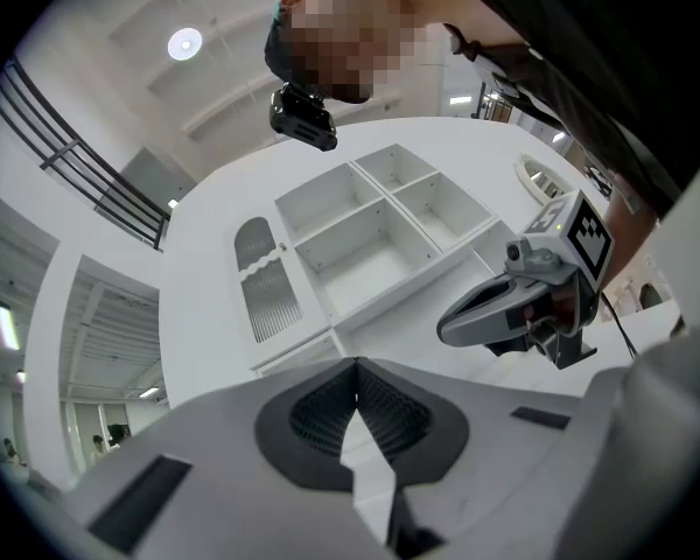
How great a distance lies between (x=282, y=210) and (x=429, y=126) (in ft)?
5.092

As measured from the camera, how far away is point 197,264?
42.01 inches

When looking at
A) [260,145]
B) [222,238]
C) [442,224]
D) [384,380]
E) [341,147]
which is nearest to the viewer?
[384,380]

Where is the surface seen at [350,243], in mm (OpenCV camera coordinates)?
(3, -163, 765)

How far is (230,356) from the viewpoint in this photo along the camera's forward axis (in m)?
0.773

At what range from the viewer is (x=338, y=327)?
0.522 m

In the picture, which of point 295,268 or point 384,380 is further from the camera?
point 295,268

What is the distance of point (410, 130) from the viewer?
120.0 centimetres

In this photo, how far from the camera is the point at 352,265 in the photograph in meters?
0.817

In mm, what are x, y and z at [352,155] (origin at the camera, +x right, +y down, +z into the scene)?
(20, -935, 1147)

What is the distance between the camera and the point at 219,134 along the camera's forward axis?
8.828 ft

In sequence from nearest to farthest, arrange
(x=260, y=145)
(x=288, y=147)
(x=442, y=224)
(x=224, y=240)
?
(x=224, y=240) → (x=442, y=224) → (x=288, y=147) → (x=260, y=145)

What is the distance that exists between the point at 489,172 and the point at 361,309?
4.277 feet

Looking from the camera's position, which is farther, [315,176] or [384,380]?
[315,176]

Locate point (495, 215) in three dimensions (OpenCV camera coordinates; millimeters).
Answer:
(532, -234, 508)

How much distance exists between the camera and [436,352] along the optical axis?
619 mm

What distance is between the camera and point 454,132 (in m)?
1.117

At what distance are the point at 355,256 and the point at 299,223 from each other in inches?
14.74

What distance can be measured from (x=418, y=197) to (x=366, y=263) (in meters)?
0.382

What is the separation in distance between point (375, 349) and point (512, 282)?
60.3 cm

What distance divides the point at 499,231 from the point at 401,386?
75.0cm

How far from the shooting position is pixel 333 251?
2.460ft

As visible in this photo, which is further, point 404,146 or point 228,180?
point 228,180
